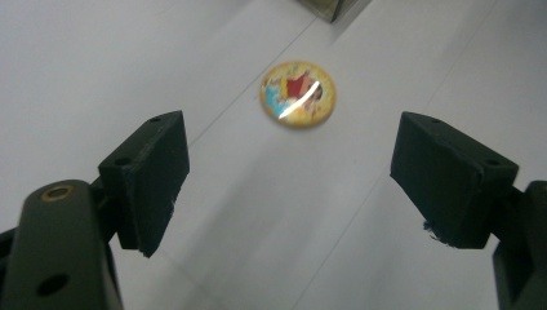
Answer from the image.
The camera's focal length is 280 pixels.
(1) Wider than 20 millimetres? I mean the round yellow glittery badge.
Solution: yes
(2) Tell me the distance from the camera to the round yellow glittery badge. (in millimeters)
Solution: 162
